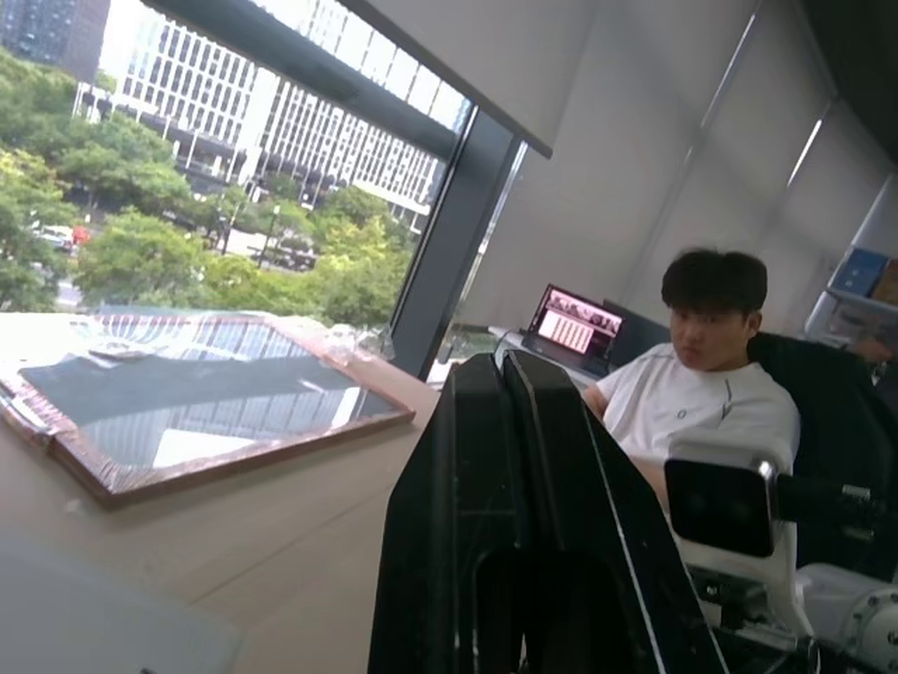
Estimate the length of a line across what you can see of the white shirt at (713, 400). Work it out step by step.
Physical size ≈ 32.4 cm
Edge pixels: (608, 400), (792, 400)
Size in the image = 792 - 608 = 184 px
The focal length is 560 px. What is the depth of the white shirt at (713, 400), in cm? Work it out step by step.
Distance from the camera = focal length * physical size / size in the image = 560 * 32.4 / 184 = 98.6 cm
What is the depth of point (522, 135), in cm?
137.2
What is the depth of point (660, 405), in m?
1.05
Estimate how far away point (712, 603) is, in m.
0.22
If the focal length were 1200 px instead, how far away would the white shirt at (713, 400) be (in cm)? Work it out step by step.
Distance from the camera = focal length * physical size / size in the image = 1200 * 32.4 / 184 = 211.3 cm
